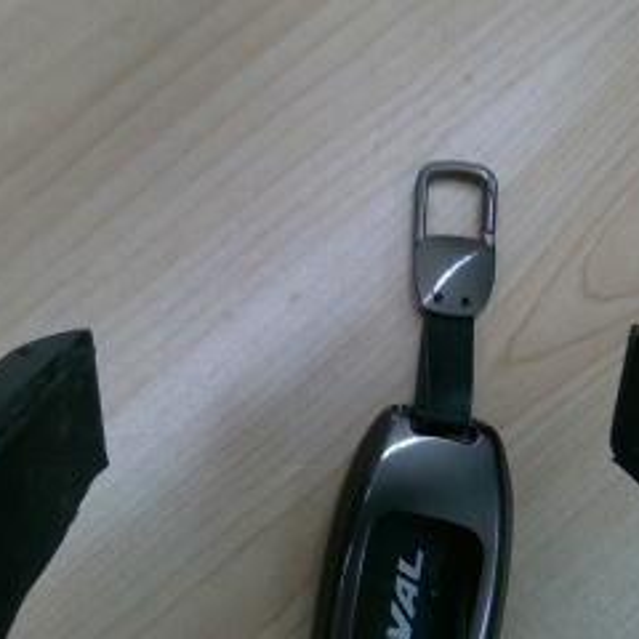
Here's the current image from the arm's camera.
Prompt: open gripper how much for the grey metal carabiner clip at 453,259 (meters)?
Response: 0.021 m.

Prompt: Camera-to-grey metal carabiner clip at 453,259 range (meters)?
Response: 0.147 m.

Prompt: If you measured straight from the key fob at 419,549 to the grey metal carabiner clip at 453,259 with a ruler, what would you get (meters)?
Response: 0.071 m.

